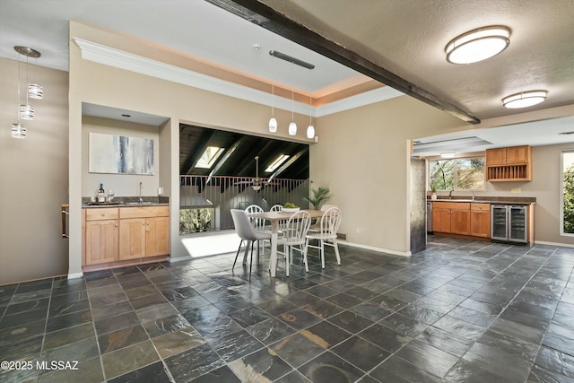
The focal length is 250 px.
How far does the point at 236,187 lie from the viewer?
7.73 m

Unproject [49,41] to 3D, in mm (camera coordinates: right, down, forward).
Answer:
(-3316, -2094, 3562)

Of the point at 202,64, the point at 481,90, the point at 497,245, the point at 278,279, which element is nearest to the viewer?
the point at 481,90

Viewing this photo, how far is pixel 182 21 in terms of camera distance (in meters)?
3.32

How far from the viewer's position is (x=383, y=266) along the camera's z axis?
396 cm

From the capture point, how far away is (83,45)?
3.40 m

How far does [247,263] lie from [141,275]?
61.3 inches

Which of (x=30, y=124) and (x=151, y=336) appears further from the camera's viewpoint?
(x=30, y=124)

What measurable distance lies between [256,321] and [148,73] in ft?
12.9

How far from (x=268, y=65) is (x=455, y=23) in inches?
135

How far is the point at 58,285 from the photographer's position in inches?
126

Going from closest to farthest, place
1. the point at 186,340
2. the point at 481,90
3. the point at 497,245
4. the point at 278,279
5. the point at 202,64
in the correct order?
the point at 186,340 < the point at 481,90 < the point at 278,279 < the point at 202,64 < the point at 497,245

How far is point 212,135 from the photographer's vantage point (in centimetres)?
555

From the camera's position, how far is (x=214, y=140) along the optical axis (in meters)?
5.91

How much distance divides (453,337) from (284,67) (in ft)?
14.8

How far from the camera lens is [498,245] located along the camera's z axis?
220 inches

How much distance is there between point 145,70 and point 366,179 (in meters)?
4.34

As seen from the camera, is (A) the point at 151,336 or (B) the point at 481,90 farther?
(B) the point at 481,90

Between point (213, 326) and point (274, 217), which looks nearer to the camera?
point (213, 326)

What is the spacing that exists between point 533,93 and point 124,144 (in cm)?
571

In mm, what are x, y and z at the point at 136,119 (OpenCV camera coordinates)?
(-2561, -1223, 4344)

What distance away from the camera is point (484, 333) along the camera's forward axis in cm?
212

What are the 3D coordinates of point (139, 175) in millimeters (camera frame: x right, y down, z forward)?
(-2664, -292, 4602)
